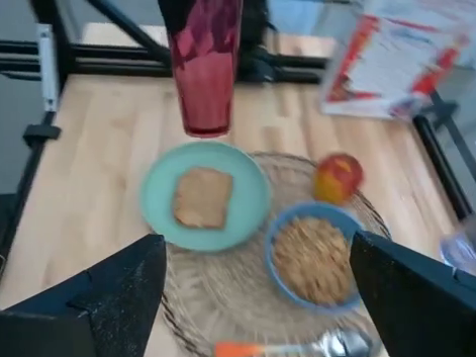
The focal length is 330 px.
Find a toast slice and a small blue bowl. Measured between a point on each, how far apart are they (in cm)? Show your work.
Toast slice: at (204, 188), depth ≈ 52.4 cm
Small blue bowl: at (311, 208), depth ≈ 47.3 cm
Difference across the image ≈ 16.1 cm
Depth difference = 52.4 - 47.3 = 5.1 cm
Distance = √(difference across the image² + depth difference²) = √(16.1² + 5.1²) = 16.9 cm
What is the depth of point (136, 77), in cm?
68.3
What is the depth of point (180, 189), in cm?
51.8
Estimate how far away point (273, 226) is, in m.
0.45
